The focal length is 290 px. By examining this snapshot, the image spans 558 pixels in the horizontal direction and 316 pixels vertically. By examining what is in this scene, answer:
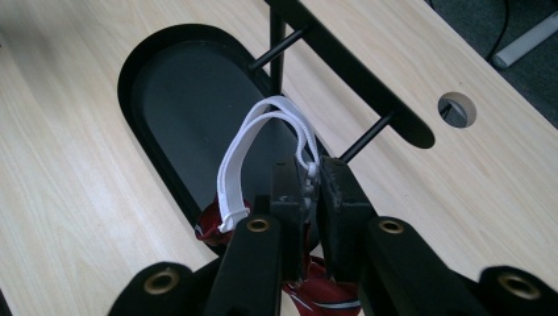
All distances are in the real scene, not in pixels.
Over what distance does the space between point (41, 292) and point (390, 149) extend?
0.39 metres

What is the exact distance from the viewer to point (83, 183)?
0.31 m

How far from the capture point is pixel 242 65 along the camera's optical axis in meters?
0.35

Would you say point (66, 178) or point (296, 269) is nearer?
point (296, 269)

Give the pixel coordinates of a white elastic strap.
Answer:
(233,171)

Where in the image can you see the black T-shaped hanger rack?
(355, 65)

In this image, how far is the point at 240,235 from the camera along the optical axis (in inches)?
2.59

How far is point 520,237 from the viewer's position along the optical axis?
1.022 feet

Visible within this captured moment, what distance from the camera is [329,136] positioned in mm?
336

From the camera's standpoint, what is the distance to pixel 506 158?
33.7 centimetres

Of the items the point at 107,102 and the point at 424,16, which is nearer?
the point at 107,102

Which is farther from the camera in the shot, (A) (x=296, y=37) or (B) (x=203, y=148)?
(B) (x=203, y=148)

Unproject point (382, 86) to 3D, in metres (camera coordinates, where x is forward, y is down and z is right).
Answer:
(0.139, -0.035, 0.051)

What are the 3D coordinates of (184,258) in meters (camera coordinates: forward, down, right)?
(0.292, 0.103, -0.096)

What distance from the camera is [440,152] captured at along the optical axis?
13.22 inches

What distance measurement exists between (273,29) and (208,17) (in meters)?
0.22

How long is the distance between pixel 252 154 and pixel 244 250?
264 mm

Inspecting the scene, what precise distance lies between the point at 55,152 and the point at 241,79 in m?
0.23

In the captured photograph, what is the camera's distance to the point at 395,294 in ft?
0.17
